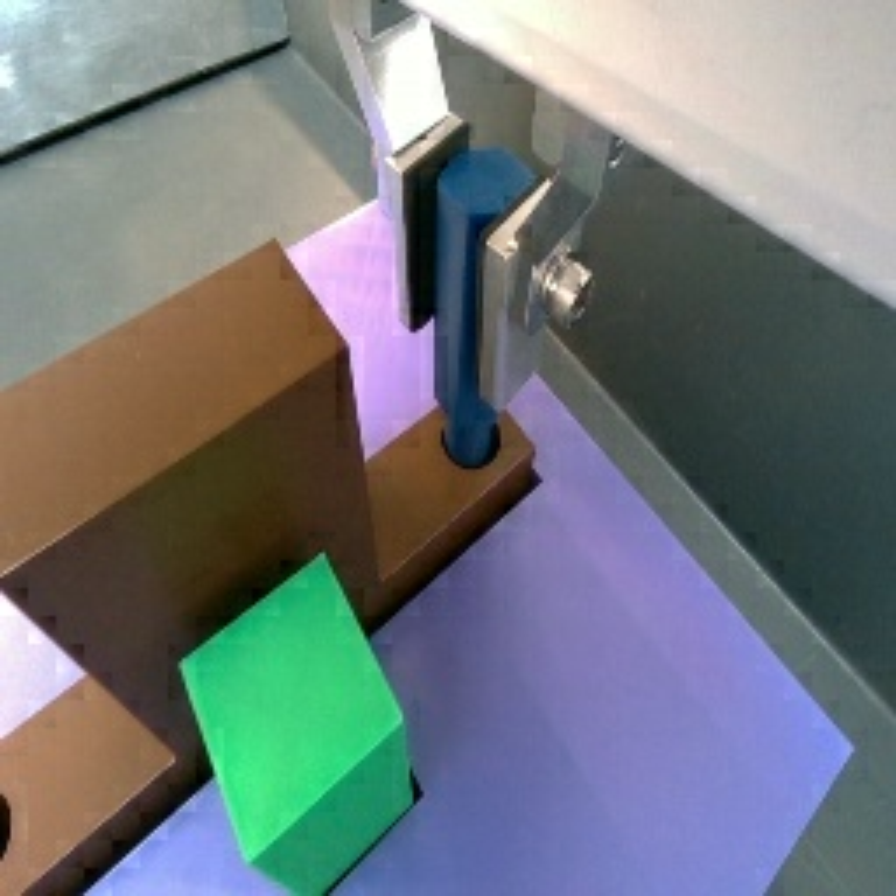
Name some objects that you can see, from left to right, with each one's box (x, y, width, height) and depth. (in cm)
1. brown block with holes: [0, 245, 532, 574], 8.3 cm
2. green block: [182, 556, 231, 336], 9.5 cm

